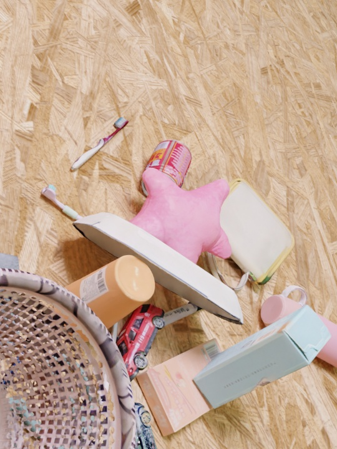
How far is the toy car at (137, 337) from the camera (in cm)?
74.1
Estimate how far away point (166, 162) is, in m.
0.907
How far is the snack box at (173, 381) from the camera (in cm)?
78.4
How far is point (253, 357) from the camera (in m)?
0.707
